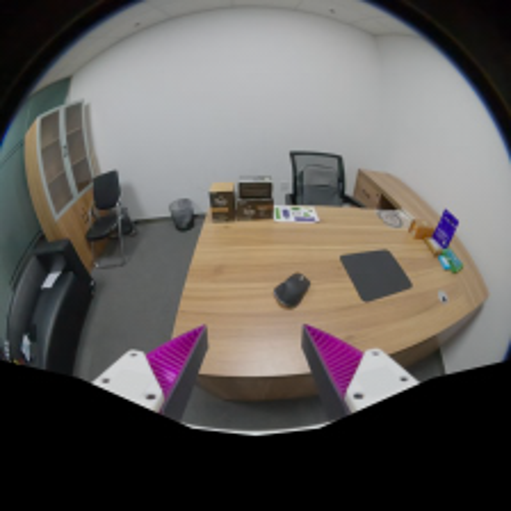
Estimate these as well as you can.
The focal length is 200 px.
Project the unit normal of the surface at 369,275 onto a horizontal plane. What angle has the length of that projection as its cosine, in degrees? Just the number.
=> 90
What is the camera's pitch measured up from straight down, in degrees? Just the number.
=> 47
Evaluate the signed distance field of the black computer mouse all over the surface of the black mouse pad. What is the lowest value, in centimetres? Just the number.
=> 15.4
